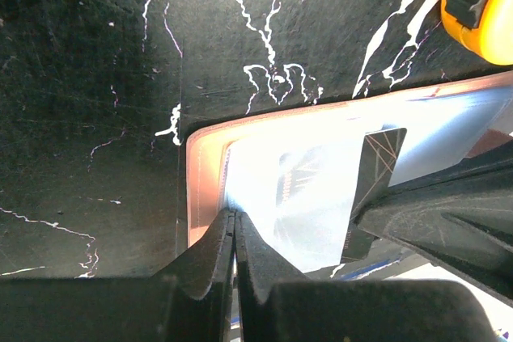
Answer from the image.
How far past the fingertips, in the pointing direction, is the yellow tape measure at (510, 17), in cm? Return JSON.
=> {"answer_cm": 1.0}
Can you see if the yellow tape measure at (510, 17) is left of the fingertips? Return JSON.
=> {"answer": false}
